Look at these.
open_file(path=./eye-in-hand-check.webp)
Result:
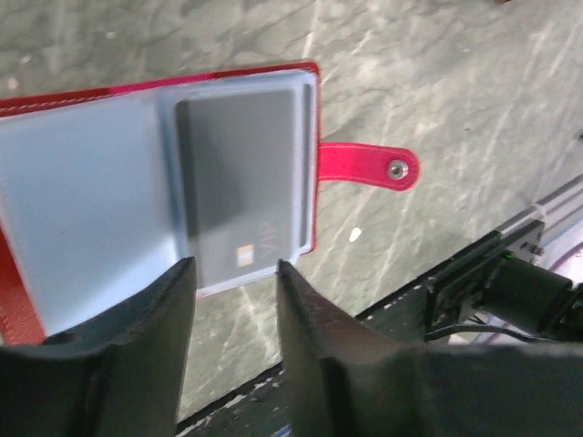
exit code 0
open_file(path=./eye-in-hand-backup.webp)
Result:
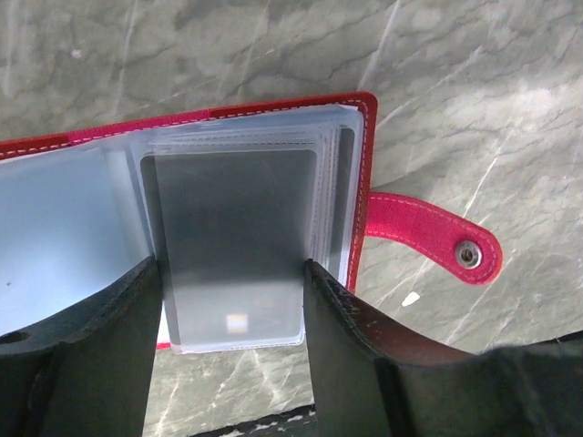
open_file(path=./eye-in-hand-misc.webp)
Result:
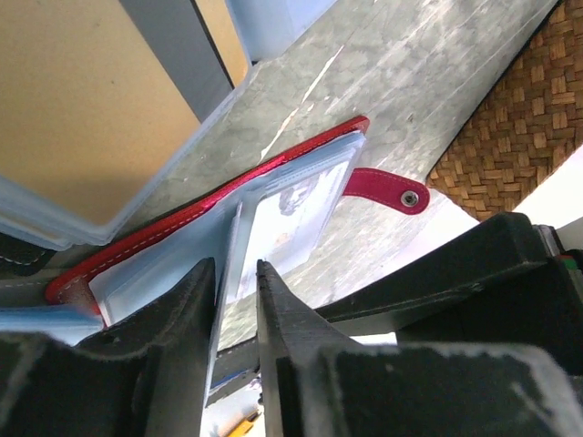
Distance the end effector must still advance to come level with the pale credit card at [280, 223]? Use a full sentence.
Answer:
In the gripper's forward direction, the gap from the tips to the pale credit card at [280, 223] measures 3.4 cm.
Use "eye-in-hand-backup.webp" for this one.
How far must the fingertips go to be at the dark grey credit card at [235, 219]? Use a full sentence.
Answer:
The gap between the jaw tips and the dark grey credit card at [235, 219] is about 2.5 cm.
